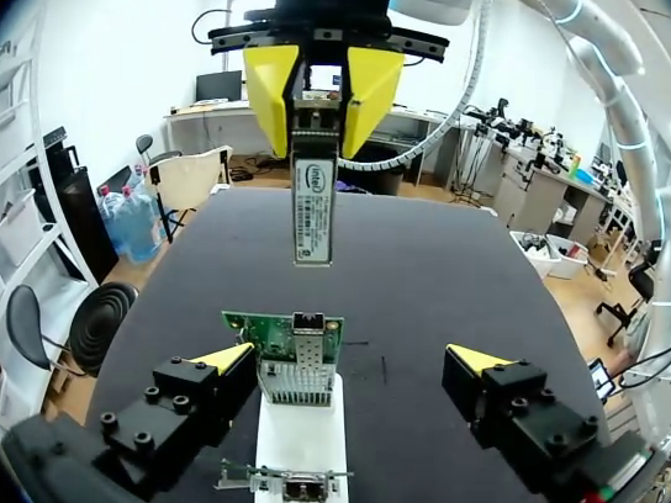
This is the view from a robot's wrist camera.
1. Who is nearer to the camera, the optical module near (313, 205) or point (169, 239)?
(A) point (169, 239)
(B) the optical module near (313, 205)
B
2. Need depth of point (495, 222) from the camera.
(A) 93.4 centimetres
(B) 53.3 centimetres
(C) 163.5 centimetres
B
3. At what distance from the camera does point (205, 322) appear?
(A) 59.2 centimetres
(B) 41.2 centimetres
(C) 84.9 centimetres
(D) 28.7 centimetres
D
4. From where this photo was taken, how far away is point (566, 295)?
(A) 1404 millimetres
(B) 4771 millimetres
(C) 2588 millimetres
A
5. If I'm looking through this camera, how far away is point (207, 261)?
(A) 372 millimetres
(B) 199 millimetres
A
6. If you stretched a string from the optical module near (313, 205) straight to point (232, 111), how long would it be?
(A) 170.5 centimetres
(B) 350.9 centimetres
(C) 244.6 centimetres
C
